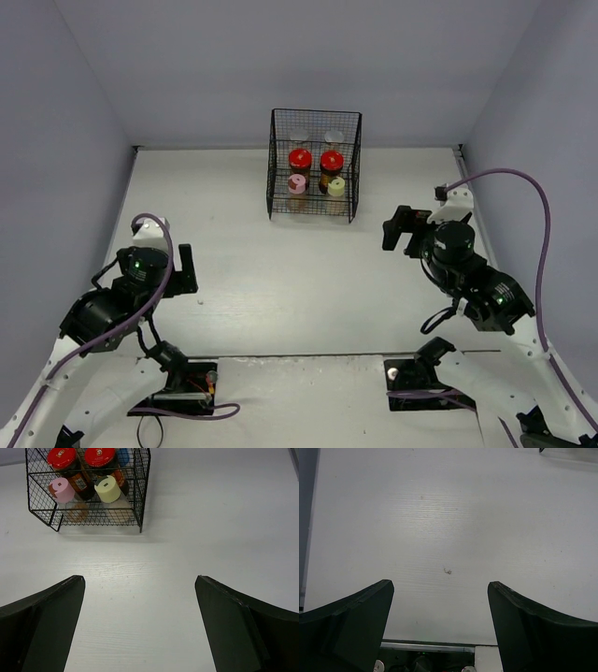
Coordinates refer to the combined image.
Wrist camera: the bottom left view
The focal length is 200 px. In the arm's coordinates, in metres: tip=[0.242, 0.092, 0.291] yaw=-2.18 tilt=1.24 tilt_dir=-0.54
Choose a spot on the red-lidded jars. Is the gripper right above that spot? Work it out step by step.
Red-lidded jars: at (62, 455)
Where the gripper would land: (166, 612)
Gap right in the picture ≈ -0.195 m
Gap up in the picture ≈ 0.310 m
Picture right, in the arm's axes = (cos(yaw), sin(yaw)) = (cos(-2.18), sin(-2.18)) = (-0.572, -0.820)
Picture up, in the arm's axes = (-sin(yaw), cos(yaw)) = (0.820, -0.572)
Move = gap right · picture right + gap up · picture up = -0.195 · (-0.572, -0.820) + 0.310 · (0.820, -0.572) = (0.366, -0.017) m
New position = tip + move = (0.242, 0.092) + (0.366, -0.017) = (0.608, 0.075) m
Length of the move = √(0.366² + (-0.017)²) = 0.366 m
Lined up (within 0.02 m)? 0.366 ≥ 0.02, so no
